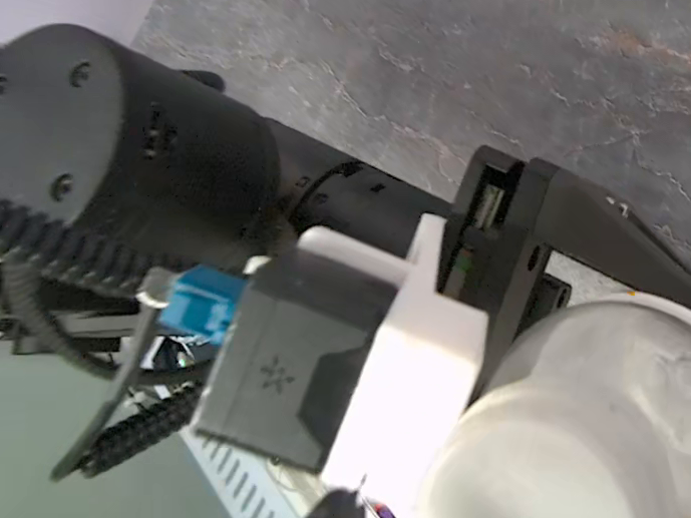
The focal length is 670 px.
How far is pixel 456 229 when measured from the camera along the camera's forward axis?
0.678 ft

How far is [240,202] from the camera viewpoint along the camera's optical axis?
223mm

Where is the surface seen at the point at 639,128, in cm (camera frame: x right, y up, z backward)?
(15.6, 6.5, -33.8)

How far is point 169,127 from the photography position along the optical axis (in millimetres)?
195

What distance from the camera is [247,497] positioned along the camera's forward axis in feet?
1.670

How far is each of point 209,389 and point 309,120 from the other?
1.290ft

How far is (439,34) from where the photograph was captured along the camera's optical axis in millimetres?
443

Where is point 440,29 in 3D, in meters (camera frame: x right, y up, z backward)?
(0.061, 0.143, -0.443)

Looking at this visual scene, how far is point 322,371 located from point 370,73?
37.4 cm

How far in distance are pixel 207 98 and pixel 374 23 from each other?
0.305m

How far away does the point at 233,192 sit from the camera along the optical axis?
0.218 meters

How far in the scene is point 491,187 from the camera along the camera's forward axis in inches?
8.19

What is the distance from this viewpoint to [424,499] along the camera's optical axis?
0.118 m

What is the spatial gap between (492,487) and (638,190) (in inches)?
10.50

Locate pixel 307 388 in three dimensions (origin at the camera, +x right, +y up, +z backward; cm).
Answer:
(-0.5, -2.1, -13.7)

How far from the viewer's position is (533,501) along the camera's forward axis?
0.108m
